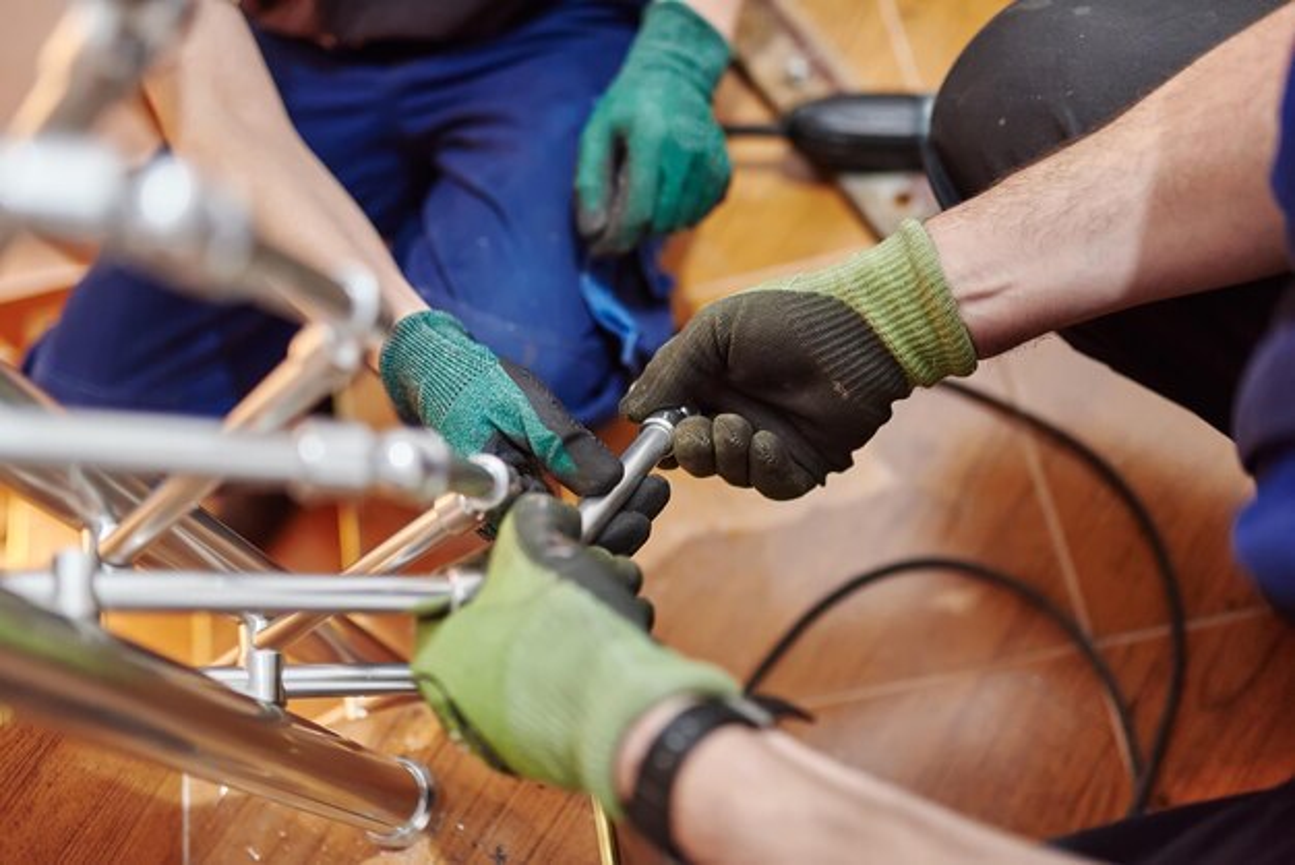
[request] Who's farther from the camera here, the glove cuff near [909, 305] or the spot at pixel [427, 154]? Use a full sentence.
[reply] Comparing how far the glove cuff near [909, 305] and the spot at pixel [427, 154] are from the camera, the farther is the spot at pixel [427, 154].
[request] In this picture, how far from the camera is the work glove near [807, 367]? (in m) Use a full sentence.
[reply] The work glove near [807, 367] appears at a camera distance of 1.09m.
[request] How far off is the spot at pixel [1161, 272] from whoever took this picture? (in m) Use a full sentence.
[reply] From where the picture was taken, the spot at pixel [1161, 272] is about 1.07m away.
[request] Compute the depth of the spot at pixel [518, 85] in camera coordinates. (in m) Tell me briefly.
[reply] The depth of the spot at pixel [518, 85] is 1.36m.
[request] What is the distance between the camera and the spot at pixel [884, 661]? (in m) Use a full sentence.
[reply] From where the picture was taken, the spot at pixel [884, 661] is about 1.40m away.
